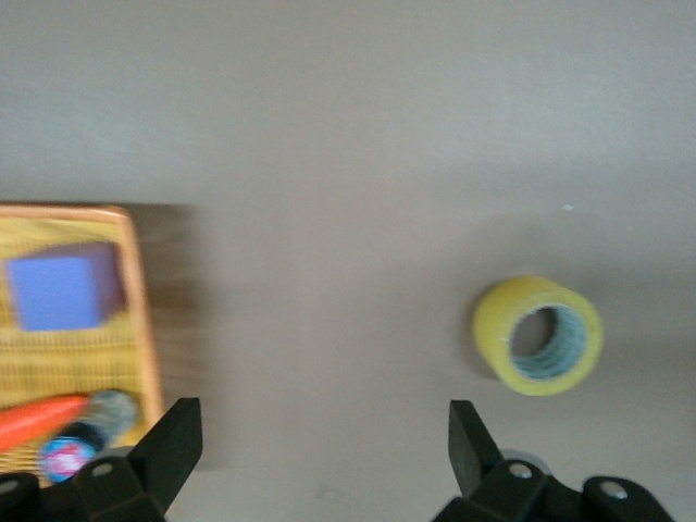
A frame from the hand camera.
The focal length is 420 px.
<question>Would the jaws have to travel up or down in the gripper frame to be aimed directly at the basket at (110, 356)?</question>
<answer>down</answer>
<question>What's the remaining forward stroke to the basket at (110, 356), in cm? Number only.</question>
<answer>23.9</answer>
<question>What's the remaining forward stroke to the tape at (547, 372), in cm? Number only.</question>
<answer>24.6</answer>
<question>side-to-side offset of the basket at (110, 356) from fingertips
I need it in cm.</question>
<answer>22.5 left</answer>
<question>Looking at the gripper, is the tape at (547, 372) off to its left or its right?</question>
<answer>right</answer>
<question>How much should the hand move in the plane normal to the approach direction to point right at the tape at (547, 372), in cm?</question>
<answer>20.4 right, 6.5 down</answer>
